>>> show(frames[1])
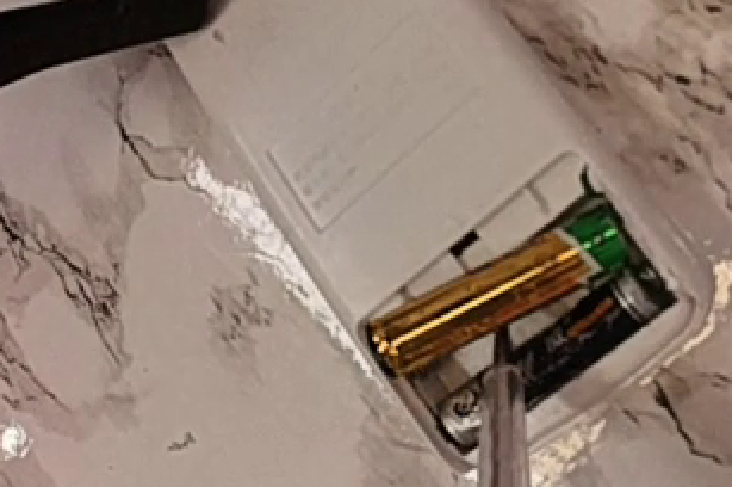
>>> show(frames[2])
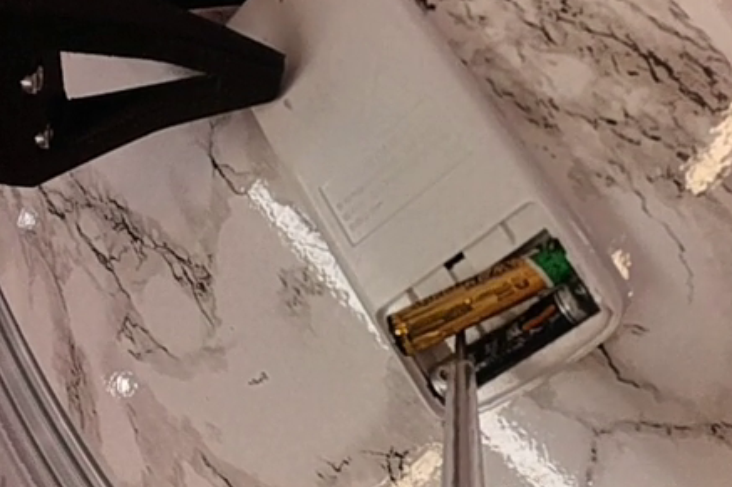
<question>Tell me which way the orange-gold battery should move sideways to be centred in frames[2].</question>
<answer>left</answer>
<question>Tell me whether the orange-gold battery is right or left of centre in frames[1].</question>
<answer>right</answer>
